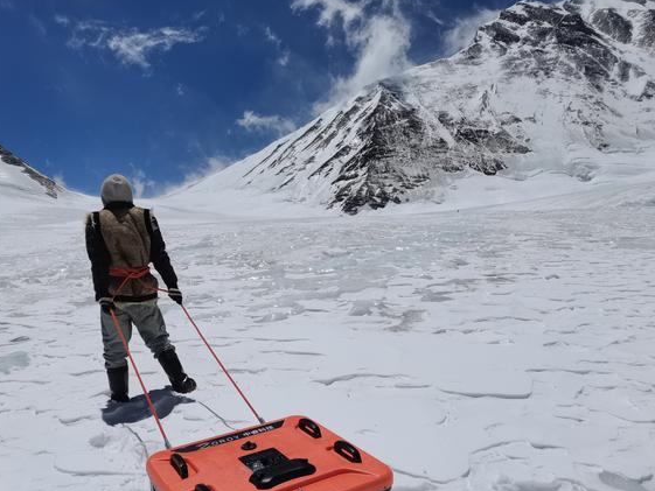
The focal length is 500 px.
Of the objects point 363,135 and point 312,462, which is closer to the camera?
point 312,462

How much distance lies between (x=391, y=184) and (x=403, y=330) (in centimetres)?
6350

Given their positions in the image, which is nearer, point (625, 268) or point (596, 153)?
point (625, 268)

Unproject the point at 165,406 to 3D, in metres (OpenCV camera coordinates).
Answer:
(-1.38, 1.37, 4.25)

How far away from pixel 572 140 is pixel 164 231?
6913 cm

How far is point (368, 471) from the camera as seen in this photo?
2443 mm

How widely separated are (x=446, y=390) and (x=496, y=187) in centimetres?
6559

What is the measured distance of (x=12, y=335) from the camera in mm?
6611

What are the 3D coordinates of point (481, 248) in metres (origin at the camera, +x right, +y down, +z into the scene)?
(4.16, 0.09, 13.50)

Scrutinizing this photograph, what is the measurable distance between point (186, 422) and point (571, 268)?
8591mm

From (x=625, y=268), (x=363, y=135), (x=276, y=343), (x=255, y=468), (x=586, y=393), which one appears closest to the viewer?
(x=255, y=468)

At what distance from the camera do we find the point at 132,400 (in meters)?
4.41

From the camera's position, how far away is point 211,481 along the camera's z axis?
7.88 ft

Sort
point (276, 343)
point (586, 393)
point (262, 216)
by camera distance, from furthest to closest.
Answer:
point (262, 216)
point (276, 343)
point (586, 393)

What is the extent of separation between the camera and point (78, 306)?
27.6 ft

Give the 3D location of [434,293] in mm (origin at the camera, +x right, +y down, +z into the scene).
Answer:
(1780, 792, 8287)

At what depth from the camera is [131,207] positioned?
14.4 ft

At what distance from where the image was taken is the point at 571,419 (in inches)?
148

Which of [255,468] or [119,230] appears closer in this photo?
[255,468]

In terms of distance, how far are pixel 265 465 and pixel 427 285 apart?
22.2 ft

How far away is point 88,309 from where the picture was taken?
26.7 ft

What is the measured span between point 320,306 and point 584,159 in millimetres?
71938

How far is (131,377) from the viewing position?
5.05 m
